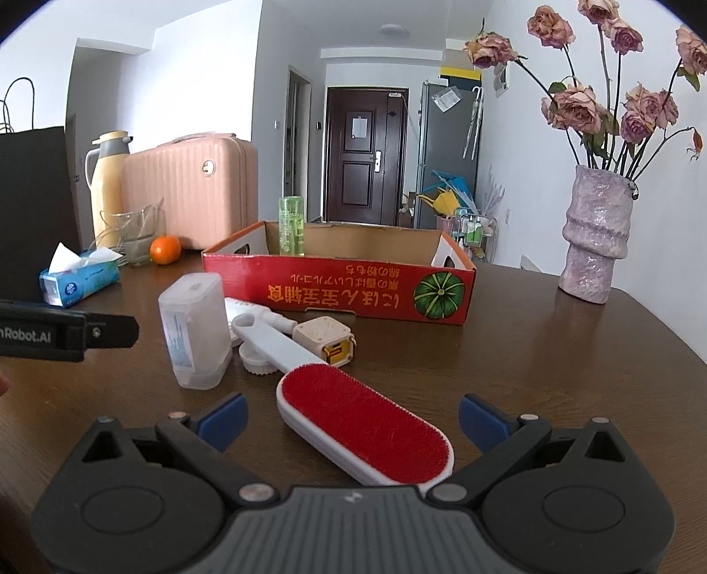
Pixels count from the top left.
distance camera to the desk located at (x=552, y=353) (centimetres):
33.3
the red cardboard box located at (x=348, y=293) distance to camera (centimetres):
37.7
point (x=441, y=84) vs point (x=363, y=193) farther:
point (x=363, y=193)
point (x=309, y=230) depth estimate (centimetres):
57.4
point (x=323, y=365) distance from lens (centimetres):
23.9
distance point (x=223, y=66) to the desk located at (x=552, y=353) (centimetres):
329.7
